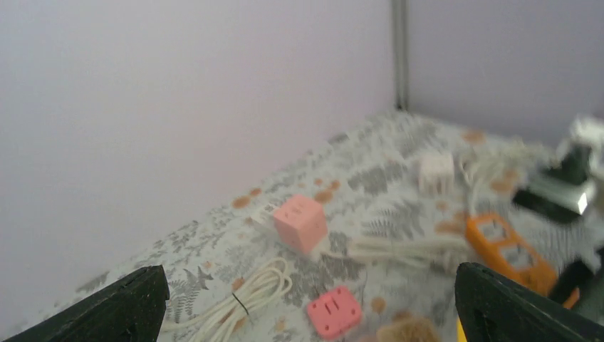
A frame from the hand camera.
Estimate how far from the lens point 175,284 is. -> About 526 millimeters from the camera.
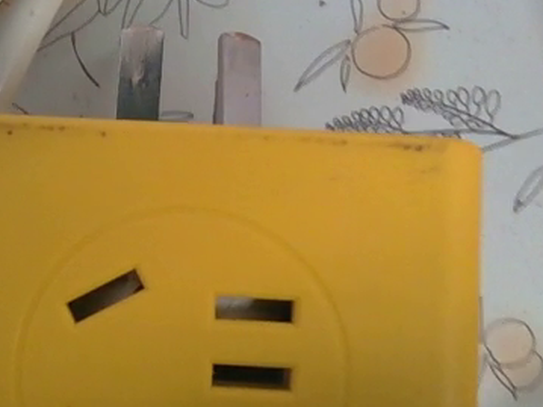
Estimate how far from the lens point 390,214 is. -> About 65 millimeters from the camera.
